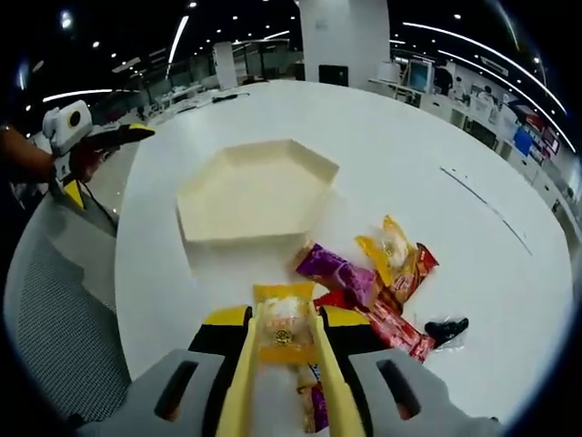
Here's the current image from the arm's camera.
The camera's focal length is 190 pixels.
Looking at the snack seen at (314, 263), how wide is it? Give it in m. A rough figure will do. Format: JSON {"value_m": 0.03}
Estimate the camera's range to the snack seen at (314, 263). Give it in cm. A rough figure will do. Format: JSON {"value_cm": 16}
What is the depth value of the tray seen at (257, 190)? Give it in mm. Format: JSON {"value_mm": 258}
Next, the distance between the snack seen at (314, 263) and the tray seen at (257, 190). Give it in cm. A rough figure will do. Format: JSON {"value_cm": 14}
